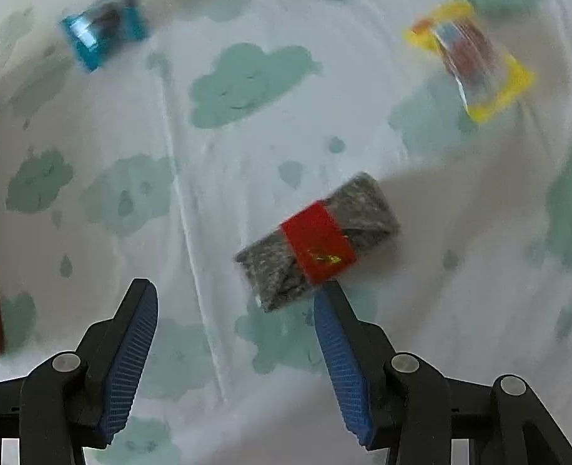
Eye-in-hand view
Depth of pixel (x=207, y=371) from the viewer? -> 18.0 centimeters
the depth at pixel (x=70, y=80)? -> 22.5 centimeters
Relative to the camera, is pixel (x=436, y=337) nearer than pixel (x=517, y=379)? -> no
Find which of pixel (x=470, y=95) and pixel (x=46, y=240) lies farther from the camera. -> pixel (x=46, y=240)
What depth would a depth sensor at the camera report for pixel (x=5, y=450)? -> 21.1 centimeters
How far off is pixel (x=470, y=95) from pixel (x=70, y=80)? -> 25.1 centimeters
